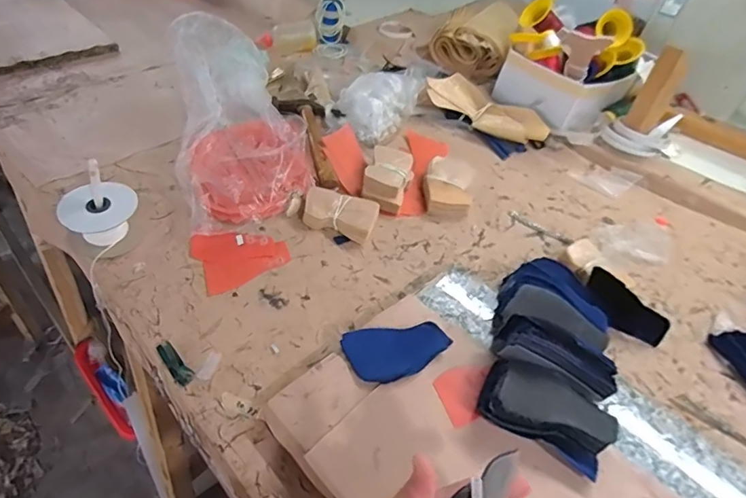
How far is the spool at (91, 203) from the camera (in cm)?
62.2
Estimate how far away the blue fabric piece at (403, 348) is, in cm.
49.9
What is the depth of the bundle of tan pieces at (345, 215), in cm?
66.9
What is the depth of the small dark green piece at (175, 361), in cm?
50.3
